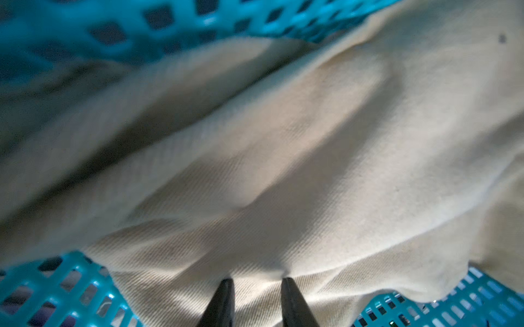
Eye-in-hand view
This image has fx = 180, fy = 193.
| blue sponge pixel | No blue sponge in this image |
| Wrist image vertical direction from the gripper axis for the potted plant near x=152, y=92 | Not in frame |
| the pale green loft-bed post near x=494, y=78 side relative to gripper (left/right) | Not in this picture |
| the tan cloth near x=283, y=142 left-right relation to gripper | Right |
